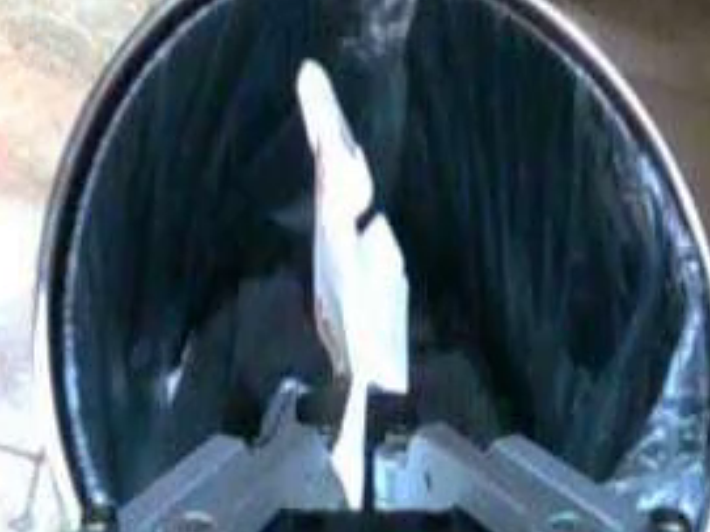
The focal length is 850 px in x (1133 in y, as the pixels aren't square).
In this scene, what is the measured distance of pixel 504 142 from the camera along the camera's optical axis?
0.368 m

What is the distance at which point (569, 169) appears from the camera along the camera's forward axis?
0.350 metres

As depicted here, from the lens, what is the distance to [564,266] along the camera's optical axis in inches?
14.47

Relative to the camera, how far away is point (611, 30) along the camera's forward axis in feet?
2.264

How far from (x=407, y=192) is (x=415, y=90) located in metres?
0.049

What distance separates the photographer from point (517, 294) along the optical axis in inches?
15.73

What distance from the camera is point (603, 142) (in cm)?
33.4

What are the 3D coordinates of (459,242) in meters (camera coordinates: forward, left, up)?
(0.413, -0.049, 0.009)

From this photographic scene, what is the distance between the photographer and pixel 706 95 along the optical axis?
26.96 inches

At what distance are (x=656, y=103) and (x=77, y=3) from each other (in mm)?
446

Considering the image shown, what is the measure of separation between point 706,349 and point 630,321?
0.038 meters

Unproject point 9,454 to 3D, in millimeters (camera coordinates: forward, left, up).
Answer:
(504, 204, -83)

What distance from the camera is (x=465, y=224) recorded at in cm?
40.5

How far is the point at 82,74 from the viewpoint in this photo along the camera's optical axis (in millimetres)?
590

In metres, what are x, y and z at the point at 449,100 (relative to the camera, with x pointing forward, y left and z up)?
(0.370, -0.040, 0.054)
